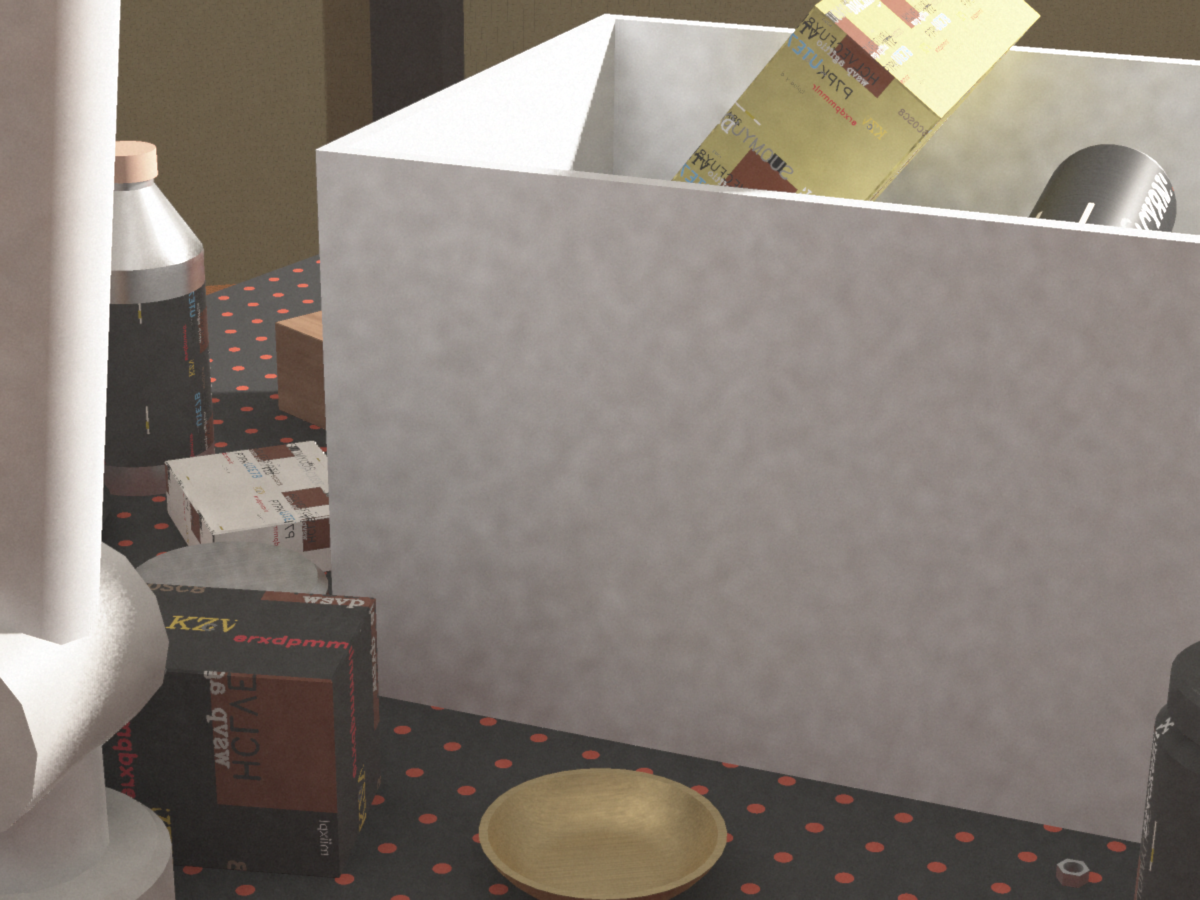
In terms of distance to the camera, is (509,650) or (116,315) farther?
(116,315)

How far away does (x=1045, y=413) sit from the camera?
736 mm

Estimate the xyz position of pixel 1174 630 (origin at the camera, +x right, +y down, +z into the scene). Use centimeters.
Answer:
(19.5, 6.1, 74.6)

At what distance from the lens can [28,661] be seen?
0.64m

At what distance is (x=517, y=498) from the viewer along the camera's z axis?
0.82m

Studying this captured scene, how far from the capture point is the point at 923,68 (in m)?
0.80

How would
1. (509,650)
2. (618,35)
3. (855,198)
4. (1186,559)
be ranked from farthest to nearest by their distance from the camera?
1. (618,35)
2. (509,650)
3. (855,198)
4. (1186,559)

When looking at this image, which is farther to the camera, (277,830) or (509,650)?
(509,650)

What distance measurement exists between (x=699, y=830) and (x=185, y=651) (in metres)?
0.19

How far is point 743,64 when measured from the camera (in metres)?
1.04

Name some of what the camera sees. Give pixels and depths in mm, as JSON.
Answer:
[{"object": "bowl", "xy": [602, 836], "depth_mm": 771}, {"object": "bottle", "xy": [153, 334], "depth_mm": 1037}]

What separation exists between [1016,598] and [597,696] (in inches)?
6.68

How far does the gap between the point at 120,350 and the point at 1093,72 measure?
467 millimetres

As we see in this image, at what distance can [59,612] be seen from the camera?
0.65m

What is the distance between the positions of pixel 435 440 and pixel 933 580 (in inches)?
7.61

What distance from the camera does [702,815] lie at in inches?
29.98

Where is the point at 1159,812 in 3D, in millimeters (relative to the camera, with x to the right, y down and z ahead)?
(159, 103, 623)

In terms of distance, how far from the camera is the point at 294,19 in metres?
3.96
